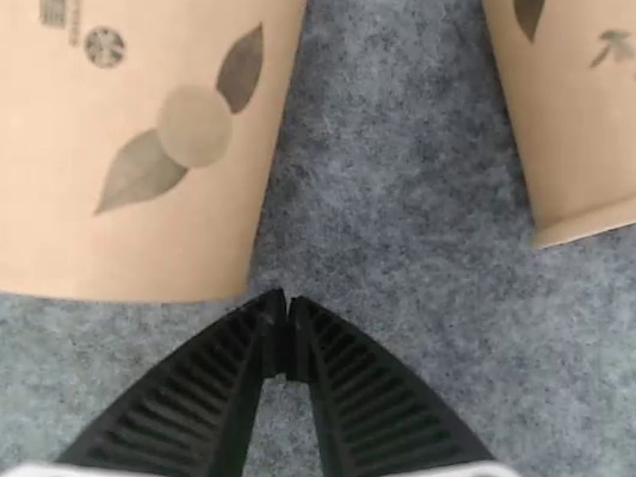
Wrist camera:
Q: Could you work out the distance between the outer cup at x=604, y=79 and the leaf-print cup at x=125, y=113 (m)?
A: 0.080
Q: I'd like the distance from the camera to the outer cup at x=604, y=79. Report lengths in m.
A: 0.093
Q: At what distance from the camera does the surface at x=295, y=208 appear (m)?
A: 0.139
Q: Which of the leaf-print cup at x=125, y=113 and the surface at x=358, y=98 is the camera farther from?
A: surface at x=358, y=98
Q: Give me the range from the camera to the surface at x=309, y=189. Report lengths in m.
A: 0.139
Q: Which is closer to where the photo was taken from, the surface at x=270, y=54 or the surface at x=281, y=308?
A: surface at x=270, y=54
